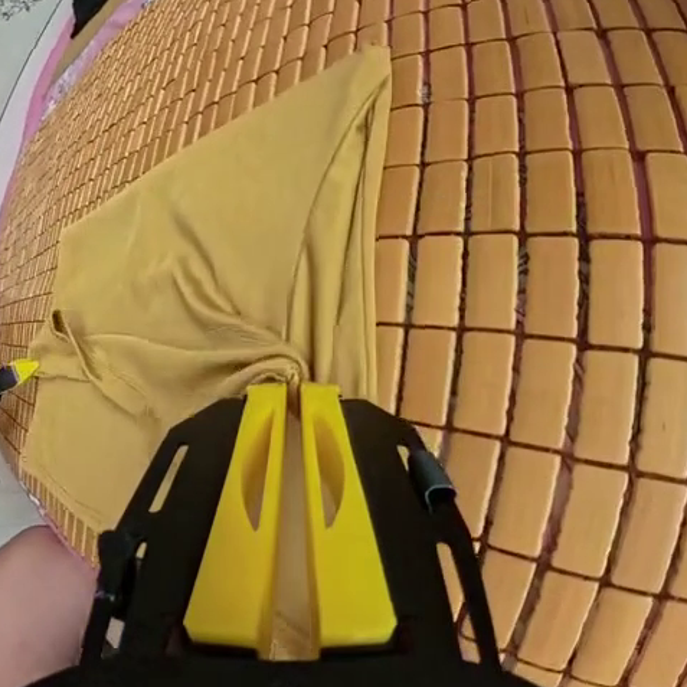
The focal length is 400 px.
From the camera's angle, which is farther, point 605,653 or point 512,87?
point 512,87

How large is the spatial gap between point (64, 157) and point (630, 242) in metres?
0.734

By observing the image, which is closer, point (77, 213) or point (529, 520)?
point (529, 520)

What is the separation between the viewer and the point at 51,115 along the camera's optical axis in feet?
2.422

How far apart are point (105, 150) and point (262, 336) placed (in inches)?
16.71

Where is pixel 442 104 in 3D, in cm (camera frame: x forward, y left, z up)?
(17.2, -4.9, 11.2)

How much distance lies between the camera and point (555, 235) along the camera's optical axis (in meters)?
0.136

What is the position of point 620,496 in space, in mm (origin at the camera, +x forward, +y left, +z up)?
(109, -91, -46)

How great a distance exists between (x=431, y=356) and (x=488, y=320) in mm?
26

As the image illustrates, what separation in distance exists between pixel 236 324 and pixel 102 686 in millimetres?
160

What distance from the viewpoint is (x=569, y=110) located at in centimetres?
13.9

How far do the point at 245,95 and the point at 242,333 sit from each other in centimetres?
19.6

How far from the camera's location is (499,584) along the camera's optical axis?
12.3 cm

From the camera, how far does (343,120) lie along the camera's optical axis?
0.585ft

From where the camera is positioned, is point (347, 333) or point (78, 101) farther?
point (78, 101)

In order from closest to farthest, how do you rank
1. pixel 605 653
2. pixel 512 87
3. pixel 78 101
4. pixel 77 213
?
pixel 605 653 → pixel 512 87 → pixel 77 213 → pixel 78 101

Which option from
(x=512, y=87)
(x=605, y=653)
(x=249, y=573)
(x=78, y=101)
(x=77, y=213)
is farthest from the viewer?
(x=78, y=101)

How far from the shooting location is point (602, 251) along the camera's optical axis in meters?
0.125

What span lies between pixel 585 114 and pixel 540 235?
5.9 cm

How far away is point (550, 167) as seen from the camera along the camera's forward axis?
0.460 feet

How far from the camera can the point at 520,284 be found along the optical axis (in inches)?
5.52

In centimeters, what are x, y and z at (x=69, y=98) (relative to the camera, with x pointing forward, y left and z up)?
(64.6, 55.3, 53.9)

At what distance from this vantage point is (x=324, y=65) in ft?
0.721
